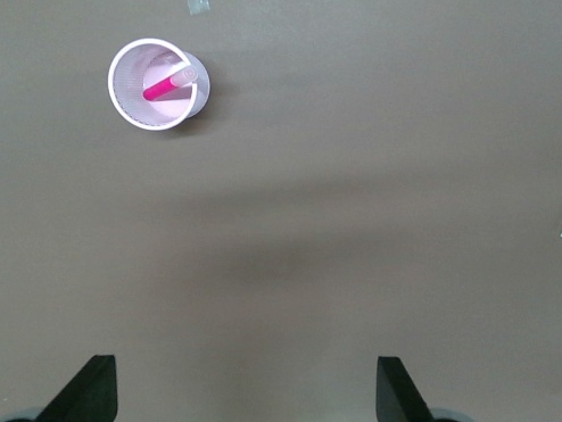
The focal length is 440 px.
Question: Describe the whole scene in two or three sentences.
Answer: A whitish cup holding a bright pink, marker-like object sits near the top left of a mostly bare grey-brown surface. Two dark gripper fingers reach in from the bottom edge, and a small pale strip shows at the top.

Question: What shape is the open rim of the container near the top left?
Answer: Round

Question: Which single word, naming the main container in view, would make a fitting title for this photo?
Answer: Cup

Question: Is it more than 1000 millimetres from the camera to the pink cup at [116, 91]? Answer in JSON.
Answer: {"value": false}

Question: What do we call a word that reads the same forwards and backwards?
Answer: A palindrome

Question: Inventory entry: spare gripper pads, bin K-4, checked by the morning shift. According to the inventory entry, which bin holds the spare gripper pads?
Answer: Bin K-4

